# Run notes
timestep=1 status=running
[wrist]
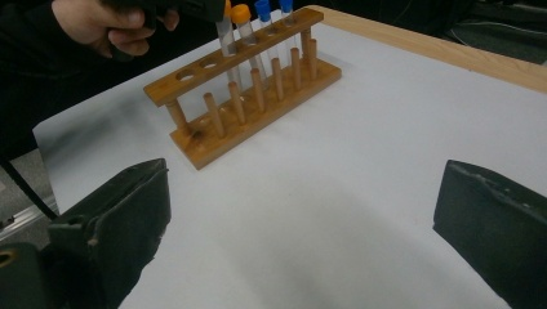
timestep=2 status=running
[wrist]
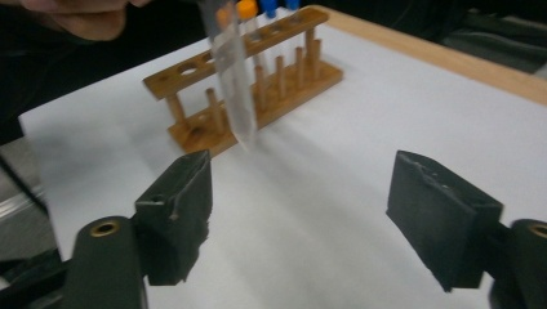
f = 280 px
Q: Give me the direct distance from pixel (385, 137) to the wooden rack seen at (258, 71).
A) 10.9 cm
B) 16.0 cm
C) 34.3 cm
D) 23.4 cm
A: B
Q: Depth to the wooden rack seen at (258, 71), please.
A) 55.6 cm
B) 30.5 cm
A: B
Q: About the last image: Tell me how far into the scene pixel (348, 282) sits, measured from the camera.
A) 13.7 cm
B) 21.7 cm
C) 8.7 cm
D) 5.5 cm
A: B
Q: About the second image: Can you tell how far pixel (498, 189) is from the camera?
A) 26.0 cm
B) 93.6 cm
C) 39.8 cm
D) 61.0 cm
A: A
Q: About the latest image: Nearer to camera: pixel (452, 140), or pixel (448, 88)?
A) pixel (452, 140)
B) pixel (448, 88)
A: A
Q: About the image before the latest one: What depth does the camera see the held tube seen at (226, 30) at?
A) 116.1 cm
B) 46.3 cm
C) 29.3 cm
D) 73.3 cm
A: C
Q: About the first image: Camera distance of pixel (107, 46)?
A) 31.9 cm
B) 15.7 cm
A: A
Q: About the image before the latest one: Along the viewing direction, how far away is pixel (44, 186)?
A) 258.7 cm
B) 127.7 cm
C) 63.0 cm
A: B
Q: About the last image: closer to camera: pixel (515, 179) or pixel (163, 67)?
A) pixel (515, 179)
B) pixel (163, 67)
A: A
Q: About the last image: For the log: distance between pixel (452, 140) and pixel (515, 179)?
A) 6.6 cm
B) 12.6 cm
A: A
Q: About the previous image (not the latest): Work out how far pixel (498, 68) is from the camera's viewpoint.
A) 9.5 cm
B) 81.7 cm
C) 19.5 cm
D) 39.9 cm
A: D
